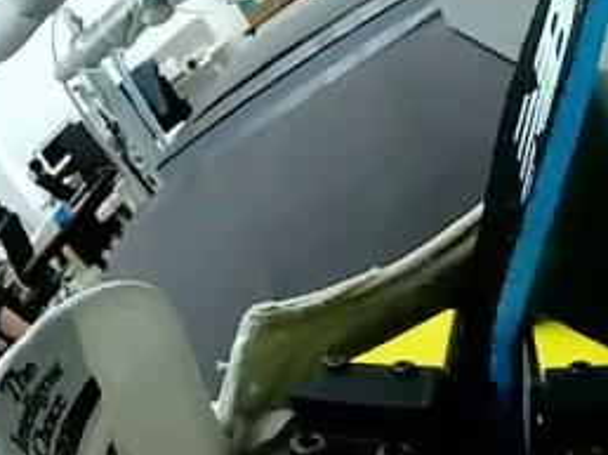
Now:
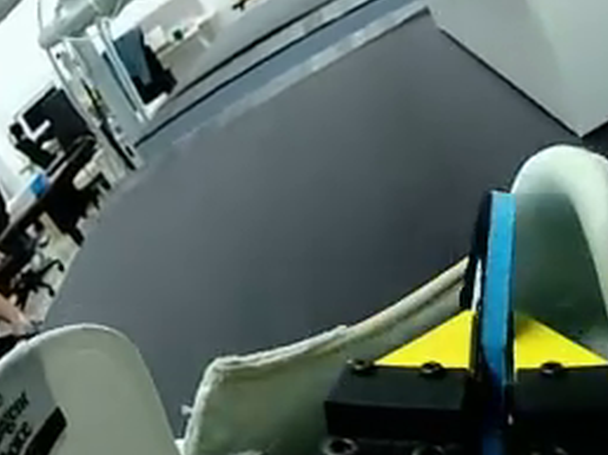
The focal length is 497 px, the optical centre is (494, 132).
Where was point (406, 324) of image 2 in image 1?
[438, 262]
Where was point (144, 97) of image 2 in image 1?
[163, 126]
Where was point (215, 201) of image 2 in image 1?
[240, 209]
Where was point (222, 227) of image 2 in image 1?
[248, 231]
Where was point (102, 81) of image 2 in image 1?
[120, 111]
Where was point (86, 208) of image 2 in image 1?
[109, 240]
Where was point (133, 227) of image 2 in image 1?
[158, 243]
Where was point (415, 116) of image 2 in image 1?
[432, 109]
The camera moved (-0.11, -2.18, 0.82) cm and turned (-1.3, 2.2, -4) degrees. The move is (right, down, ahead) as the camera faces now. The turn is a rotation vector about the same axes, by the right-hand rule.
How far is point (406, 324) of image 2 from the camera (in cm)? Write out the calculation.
In image 1: (438, 262)
Lens distortion: too large to triangulate
Depth ≈ 13.6 cm
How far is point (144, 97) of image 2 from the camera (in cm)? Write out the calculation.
In image 1: (163, 126)
Lens distortion: too large to triangulate
Depth ≈ 284.1 cm
